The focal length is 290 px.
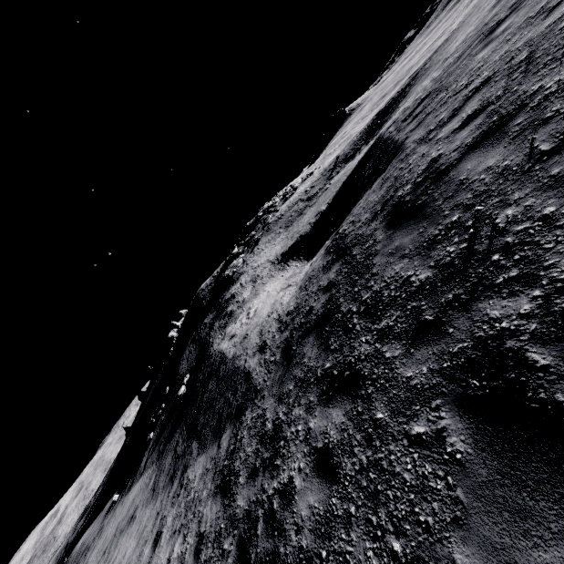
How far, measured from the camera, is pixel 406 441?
8.57ft

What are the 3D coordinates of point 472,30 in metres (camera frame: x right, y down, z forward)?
(6.55, -8.64, 10.05)

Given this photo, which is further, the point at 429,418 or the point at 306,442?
the point at 306,442

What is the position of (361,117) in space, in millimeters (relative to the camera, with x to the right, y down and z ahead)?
(11549, -23962, 42555)

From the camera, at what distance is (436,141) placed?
575 cm

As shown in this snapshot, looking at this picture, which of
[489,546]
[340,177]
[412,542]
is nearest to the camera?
[489,546]

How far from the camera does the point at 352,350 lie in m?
4.38

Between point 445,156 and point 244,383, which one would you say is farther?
point 244,383

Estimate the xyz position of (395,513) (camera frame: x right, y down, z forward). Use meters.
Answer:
(0.93, 1.89, 2.34)

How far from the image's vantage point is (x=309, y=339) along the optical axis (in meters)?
6.30

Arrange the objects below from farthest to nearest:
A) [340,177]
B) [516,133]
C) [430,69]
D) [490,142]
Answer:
[340,177] > [430,69] > [490,142] > [516,133]

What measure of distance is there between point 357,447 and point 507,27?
8.76 metres

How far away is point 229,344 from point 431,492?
42.8ft

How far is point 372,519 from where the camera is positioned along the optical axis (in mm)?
2507

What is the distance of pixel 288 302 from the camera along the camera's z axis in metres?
10.4

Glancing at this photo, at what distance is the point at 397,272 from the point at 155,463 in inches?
755

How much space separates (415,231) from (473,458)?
328 centimetres

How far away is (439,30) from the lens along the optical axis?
41.1 m

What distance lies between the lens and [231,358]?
12.2m

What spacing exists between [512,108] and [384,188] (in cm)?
329

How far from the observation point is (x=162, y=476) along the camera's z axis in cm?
1257

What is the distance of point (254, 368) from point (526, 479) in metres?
7.73

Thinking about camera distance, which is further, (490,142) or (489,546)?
(490,142)
